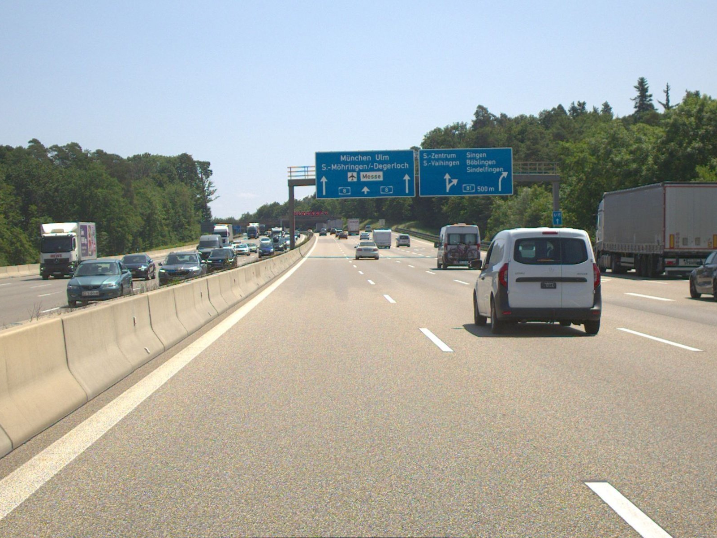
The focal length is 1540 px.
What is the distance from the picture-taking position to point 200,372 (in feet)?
59.5

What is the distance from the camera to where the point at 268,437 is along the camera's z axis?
39.7 ft

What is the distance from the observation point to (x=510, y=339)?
24.4m

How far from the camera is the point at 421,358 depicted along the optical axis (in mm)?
20172

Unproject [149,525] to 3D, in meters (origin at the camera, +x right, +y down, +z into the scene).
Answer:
(-1.14, 1.39, 8.39)

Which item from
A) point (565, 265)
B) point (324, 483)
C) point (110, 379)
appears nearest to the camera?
point (324, 483)

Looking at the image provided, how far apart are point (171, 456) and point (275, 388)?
17.0 ft

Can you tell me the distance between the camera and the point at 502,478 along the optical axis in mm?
10134

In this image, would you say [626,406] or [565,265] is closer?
[626,406]

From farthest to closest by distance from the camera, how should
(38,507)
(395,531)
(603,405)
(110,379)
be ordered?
(110,379) → (603,405) → (38,507) → (395,531)

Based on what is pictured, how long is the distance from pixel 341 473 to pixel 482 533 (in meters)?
2.30

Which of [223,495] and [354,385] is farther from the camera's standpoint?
[354,385]

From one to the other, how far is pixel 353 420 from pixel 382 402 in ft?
5.21

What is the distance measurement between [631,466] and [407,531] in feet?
9.28

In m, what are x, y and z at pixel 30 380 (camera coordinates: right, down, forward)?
(-2.64, 0.89, 12.33)

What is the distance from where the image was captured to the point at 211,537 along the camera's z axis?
8019 millimetres

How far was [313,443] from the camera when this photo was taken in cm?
1187

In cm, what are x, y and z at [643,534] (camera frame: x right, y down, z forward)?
(150, 139, 811)

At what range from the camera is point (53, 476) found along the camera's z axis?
10.1 metres

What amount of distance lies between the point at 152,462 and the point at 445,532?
125 inches

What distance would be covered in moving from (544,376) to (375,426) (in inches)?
203

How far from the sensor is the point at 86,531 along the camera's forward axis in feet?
26.7

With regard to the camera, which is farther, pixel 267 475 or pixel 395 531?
pixel 267 475
